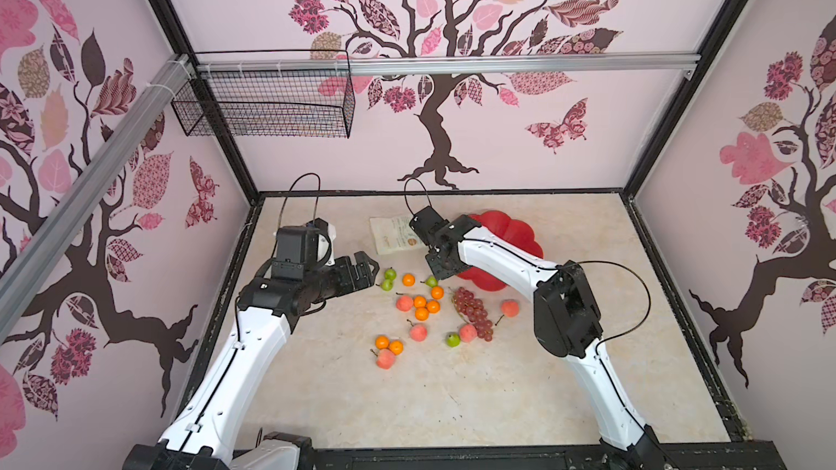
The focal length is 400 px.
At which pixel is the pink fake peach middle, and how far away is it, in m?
(418, 332), 0.906 m
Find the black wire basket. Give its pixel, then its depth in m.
(208, 109), 0.975 m
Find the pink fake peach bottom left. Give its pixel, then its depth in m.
(385, 359), 0.867 m
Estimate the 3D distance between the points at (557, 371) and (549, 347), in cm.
30.8
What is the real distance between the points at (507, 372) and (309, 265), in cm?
51.9
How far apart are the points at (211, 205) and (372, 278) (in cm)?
59.2
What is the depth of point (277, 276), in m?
0.600
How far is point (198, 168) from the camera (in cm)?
98.6
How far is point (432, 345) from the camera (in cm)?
92.6
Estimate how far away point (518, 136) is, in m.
1.149
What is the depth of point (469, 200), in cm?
122.3
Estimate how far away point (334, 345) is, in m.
0.924
